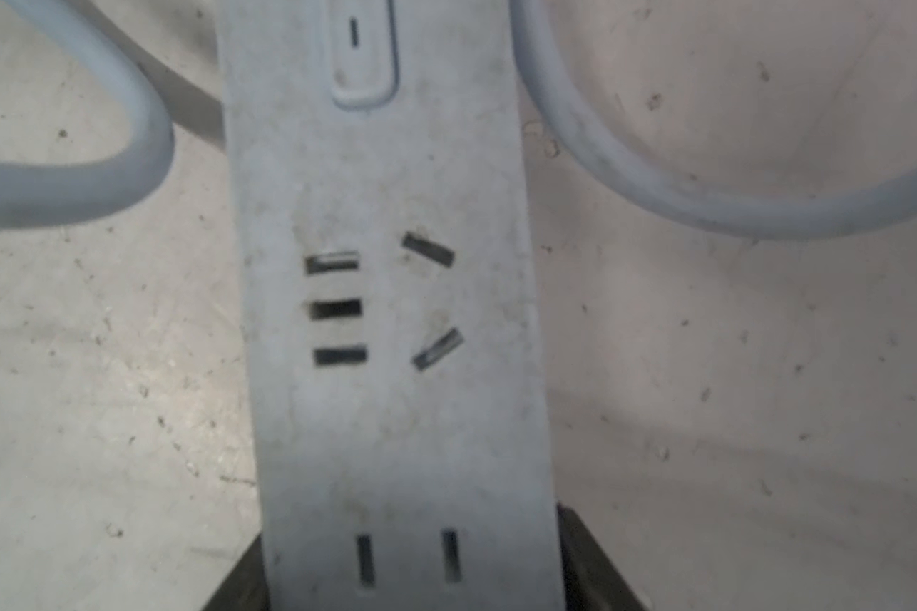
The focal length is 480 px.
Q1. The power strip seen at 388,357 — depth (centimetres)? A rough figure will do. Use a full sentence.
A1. The range from the camera to the power strip seen at 388,357 is 7 cm.

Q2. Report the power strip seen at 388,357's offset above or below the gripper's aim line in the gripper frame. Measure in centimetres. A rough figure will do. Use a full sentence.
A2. In the gripper's frame, the power strip seen at 388,357 sits relative to its pointing line, up or down, at 4 cm up.

